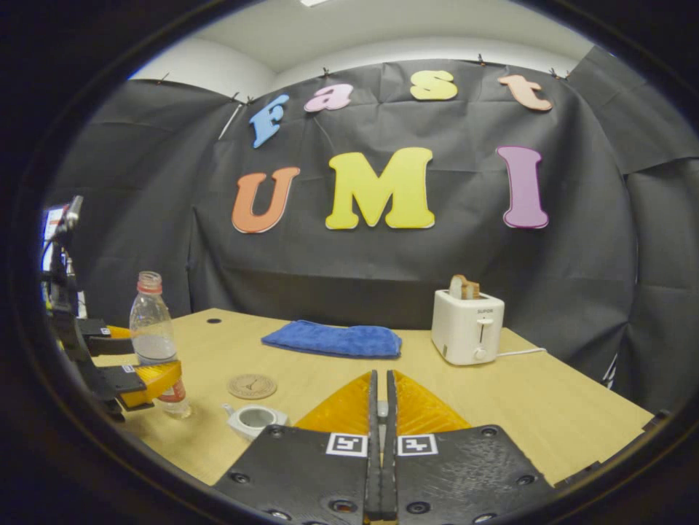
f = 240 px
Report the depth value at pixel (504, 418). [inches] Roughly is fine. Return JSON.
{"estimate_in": 9}
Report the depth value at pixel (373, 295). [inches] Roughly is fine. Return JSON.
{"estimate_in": 29}
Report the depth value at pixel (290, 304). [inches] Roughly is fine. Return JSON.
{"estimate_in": 34}
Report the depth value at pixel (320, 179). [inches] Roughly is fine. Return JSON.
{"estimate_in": 33}
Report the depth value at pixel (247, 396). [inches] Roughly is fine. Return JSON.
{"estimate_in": 13}
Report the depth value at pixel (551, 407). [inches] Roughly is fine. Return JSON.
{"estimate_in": 8}
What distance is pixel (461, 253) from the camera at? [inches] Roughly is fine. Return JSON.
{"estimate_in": 25}
